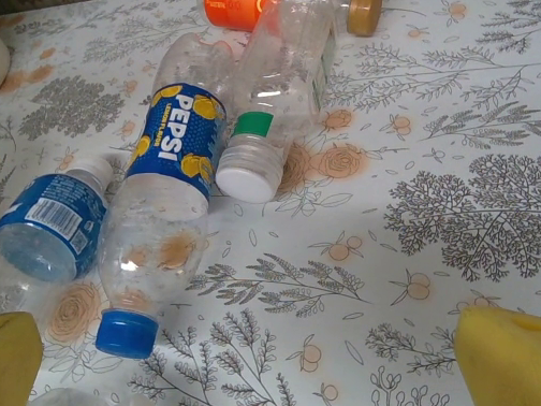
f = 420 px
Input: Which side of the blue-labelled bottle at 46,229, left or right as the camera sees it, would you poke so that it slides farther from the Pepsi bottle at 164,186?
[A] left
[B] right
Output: [B] right
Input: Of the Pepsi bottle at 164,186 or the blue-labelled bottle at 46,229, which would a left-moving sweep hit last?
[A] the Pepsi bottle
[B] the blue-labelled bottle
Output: [B] the blue-labelled bottle
